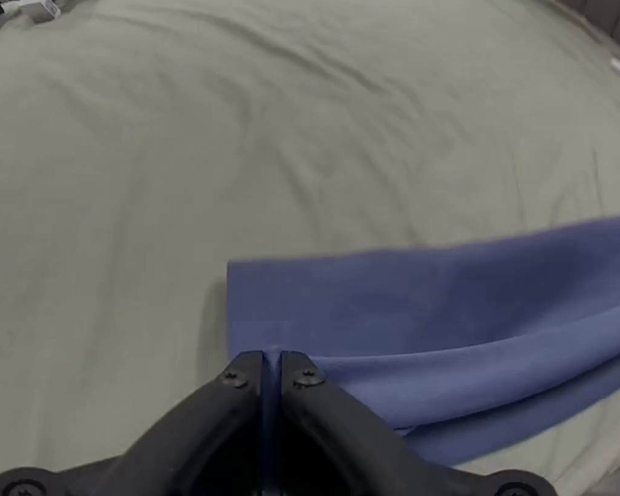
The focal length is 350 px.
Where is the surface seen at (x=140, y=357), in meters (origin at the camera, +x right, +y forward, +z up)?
(-0.084, 0.157, -0.058)

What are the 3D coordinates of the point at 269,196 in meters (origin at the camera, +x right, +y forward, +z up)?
(-0.027, 0.223, 0.033)

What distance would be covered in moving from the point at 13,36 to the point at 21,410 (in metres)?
0.618

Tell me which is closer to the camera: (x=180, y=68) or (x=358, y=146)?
(x=358, y=146)

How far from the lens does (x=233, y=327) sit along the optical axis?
162 millimetres

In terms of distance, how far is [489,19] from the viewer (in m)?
0.536

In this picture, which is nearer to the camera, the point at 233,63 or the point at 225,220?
the point at 225,220

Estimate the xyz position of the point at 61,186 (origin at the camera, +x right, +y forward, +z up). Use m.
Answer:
(-0.182, 0.207, 0.041)

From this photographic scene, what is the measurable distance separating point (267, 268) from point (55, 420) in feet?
0.462

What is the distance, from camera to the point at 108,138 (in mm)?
237

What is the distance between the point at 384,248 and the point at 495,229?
3.64 inches

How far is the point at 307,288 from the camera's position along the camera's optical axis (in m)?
0.175

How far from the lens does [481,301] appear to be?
0.182 metres

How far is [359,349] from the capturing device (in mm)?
164

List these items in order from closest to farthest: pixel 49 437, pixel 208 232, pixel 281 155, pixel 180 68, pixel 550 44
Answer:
pixel 49 437 → pixel 208 232 → pixel 281 155 → pixel 180 68 → pixel 550 44

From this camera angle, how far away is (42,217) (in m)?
0.190

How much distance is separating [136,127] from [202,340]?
18.7 centimetres

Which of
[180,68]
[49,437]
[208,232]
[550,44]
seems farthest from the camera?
[550,44]

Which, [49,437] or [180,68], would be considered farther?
[180,68]

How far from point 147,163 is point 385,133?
191 millimetres

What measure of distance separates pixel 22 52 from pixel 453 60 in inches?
24.11

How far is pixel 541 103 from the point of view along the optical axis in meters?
0.357

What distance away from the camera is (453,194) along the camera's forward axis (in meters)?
0.245
